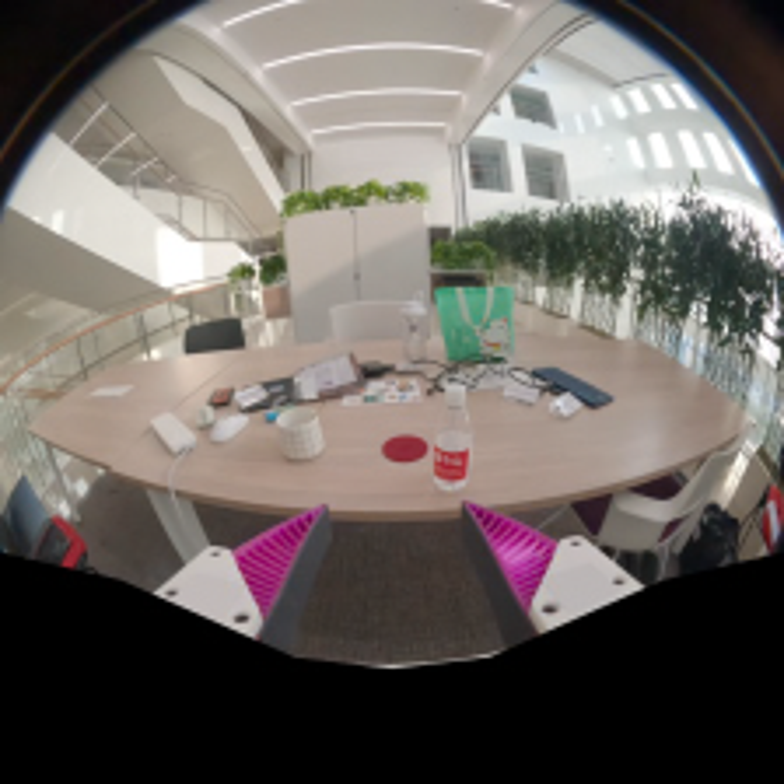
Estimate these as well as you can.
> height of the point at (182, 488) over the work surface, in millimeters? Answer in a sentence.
It's 0 millimeters up.
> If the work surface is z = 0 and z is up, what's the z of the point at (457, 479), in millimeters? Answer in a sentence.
It's 33 millimeters up.
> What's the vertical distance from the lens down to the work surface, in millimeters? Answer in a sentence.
It's 350 millimeters up.
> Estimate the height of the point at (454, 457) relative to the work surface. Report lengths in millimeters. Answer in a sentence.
It's 77 millimeters up.
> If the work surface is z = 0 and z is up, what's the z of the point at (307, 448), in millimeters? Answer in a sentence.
It's 25 millimeters up.
